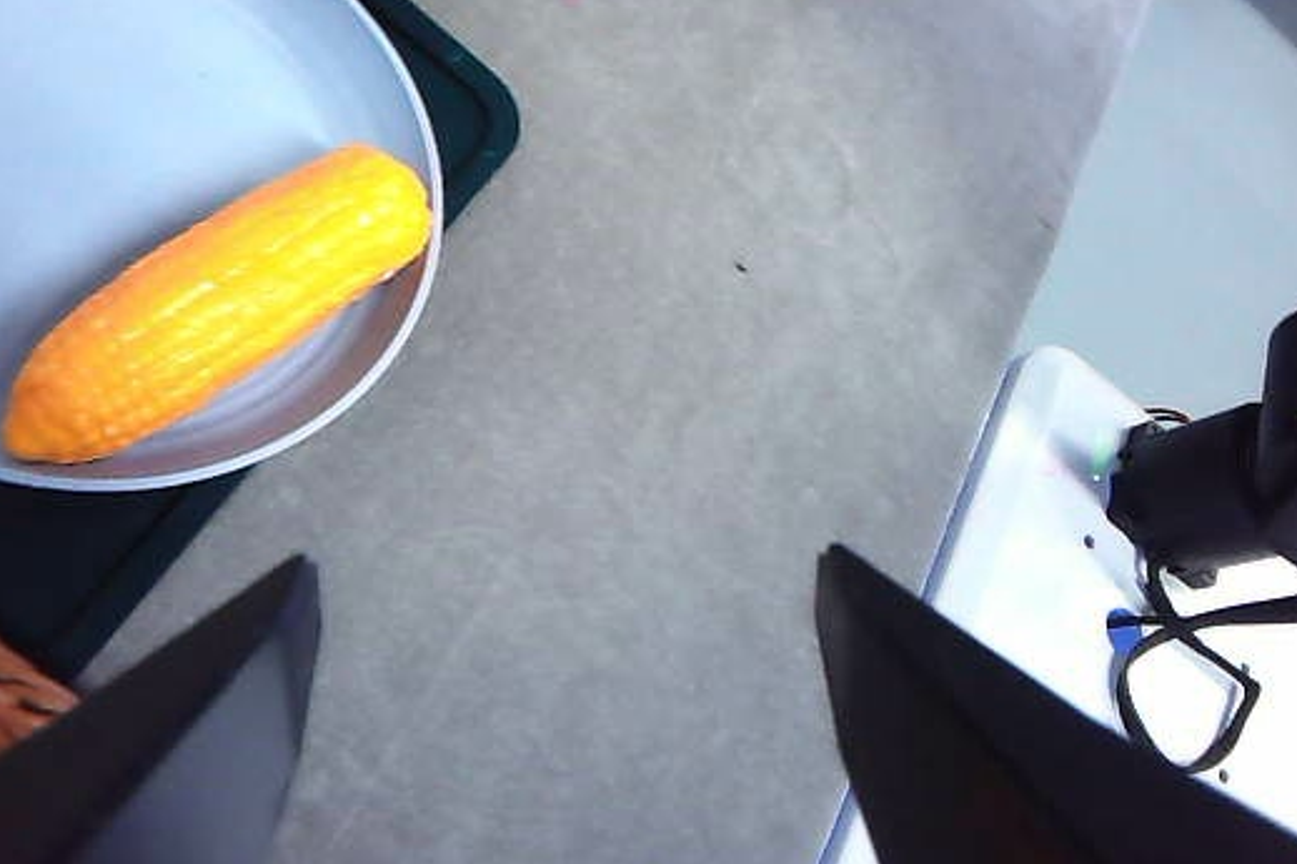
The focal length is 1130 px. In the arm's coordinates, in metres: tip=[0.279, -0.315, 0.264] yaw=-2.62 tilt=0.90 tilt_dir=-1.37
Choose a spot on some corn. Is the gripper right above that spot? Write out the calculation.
Corn: pixel (244, 284)
Going straight down, the gripper lands at: (267, 781)
Offset right in the picture ≈ -0.030 m
Offset up in the picture ≈ 0.127 m
Picture right, in the arm's axes = (cos(yaw), sin(yaw)) = (cos(-2.62), sin(-2.62)) = (-0.867, -0.498)
Picture up, in the arm's axes = (-sin(yaw), cos(yaw)) = (0.498, -0.867)
Move = offset right × picture right + offset up × picture up = -0.030 × (-0.867, -0.498) + 0.127 × (0.498, -0.867) = (0.089, -0.095) m
New position = tip + move = (0.279, -0.315) + (0.089, -0.095) = (0.368, -0.410) m
Distance to move = √(0.089² + (-0.095)²) = 0.130 m
Lined up (within 0.02 m)? 0.130 ≥ 0.02, so no
